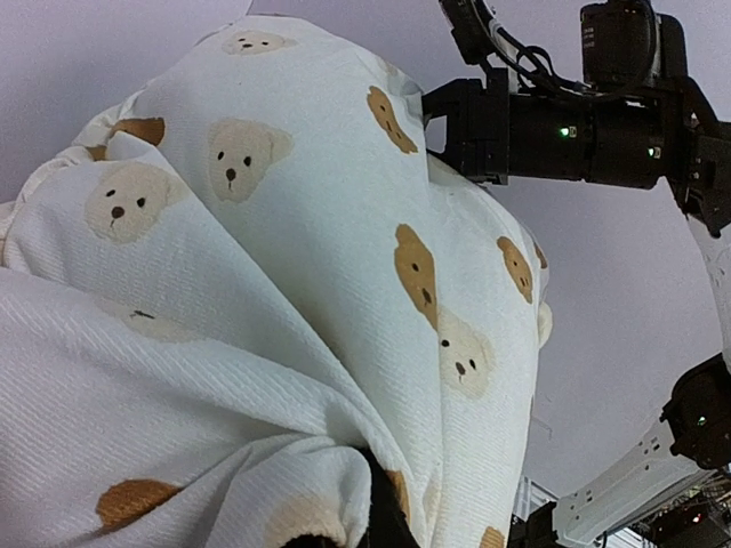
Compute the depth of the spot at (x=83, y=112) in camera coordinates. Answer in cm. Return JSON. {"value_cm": 37}
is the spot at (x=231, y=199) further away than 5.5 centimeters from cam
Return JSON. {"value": true}
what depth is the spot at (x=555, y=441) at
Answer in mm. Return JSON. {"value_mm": 544}
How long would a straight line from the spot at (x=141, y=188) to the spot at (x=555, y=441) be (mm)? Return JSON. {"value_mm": 670}
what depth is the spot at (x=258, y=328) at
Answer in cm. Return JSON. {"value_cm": 10}
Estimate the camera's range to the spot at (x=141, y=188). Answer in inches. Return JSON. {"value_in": 5}
